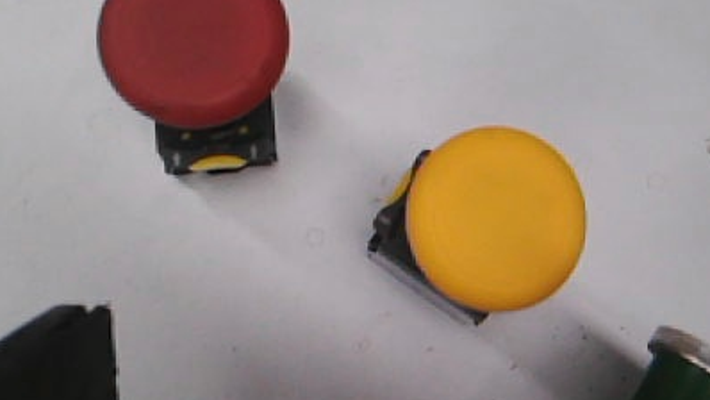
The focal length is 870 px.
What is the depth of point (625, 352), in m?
0.256
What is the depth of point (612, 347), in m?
0.256
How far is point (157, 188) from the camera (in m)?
0.247
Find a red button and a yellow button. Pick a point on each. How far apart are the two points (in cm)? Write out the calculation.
Red button: at (191, 41), depth ~ 18.1 cm
Yellow button: at (495, 216), depth ~ 18.2 cm
Offset across the image ~ 7.2 cm
Depth offset = 18.2 - 18.1 = 0.1 cm
Distance = sqrt(offset across the image**2 + depth offset**2) = sqrt(7.2**2 + 0.1**2) = 7.2 cm
